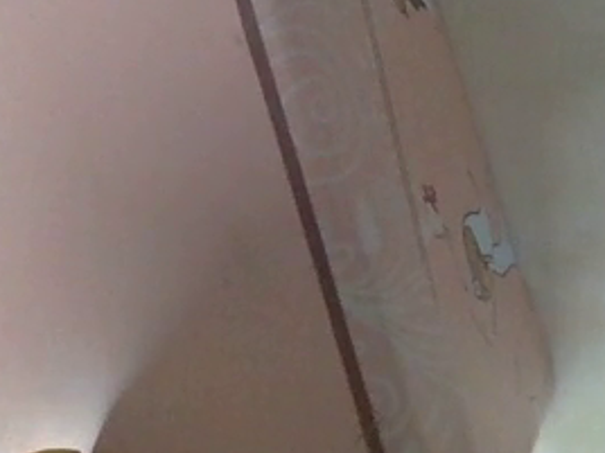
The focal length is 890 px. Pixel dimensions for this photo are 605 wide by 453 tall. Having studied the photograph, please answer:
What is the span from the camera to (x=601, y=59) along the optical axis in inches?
5.88

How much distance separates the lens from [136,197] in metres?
0.091

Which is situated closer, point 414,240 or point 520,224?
point 414,240

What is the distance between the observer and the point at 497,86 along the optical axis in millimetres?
156

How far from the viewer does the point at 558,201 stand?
15.6 centimetres

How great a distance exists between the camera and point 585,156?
15.3 centimetres

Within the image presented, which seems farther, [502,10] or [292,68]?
[502,10]

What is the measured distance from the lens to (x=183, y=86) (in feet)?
0.286

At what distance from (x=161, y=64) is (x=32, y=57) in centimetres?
1.7

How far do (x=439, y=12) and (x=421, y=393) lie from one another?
86mm

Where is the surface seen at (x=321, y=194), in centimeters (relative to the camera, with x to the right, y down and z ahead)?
(0.2, -0.3, 8.3)

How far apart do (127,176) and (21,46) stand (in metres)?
0.020

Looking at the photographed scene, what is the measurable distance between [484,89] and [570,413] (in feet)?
0.196

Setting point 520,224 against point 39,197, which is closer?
point 39,197

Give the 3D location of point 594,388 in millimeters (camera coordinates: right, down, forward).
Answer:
(51, 28, 159)

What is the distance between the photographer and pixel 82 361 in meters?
0.096

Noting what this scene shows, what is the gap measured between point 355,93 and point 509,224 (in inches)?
2.83

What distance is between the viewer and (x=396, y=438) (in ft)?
0.273

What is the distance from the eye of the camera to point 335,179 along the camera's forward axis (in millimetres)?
83

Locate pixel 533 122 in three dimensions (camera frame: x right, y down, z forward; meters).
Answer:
(0.040, -0.018, 0.155)

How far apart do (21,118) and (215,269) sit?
1.13 inches
